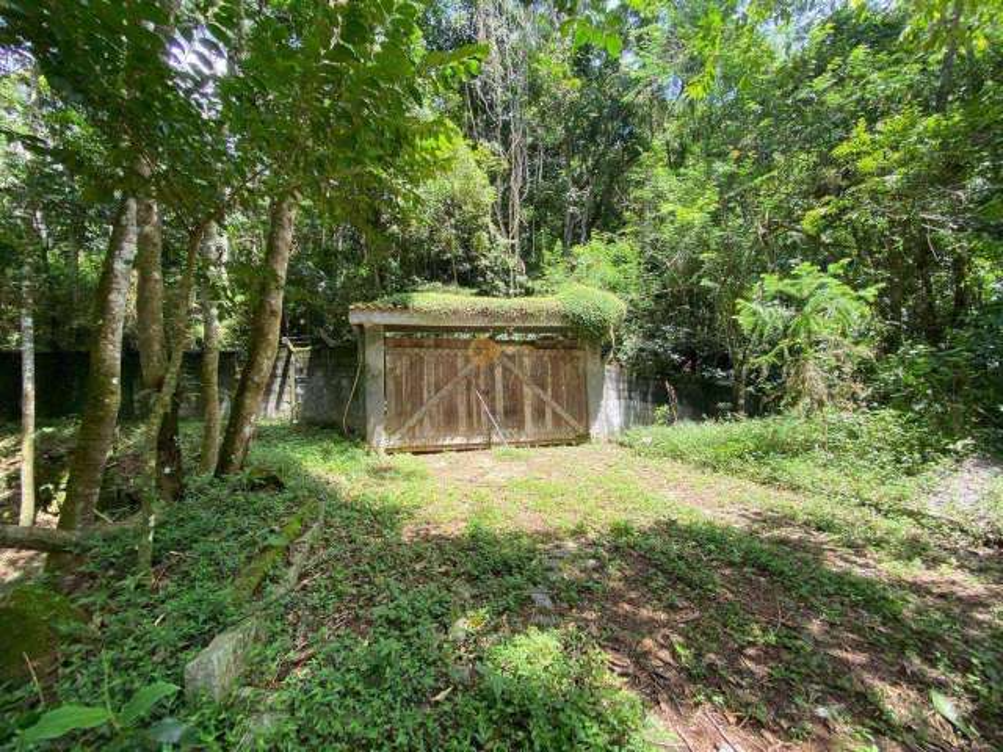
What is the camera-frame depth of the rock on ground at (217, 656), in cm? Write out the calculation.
Opposite edges: (185, 692), (257, 624)
Physical span across the view ≈ 37.6 cm
Apparent span = √((257 - 185)² + (692 - 624)²) = 99 px
Focal length ≈ 430 px
Distance from the camera = focal length × physical span / apparent span = 430 × 37.6 / 99 = 163.3 cm
